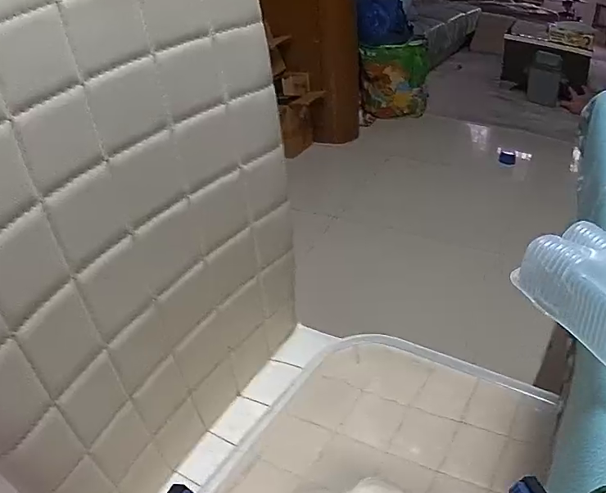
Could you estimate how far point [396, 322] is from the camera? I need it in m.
Maybe 1.29 m.
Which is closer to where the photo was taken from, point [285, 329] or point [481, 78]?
The nearer one is point [285, 329].
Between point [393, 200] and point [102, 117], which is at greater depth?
Point [393, 200] is the farther one.
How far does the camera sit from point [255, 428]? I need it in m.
Depth: 0.33 m.
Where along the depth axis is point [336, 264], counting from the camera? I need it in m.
It's roughly 1.52 m from the lens.
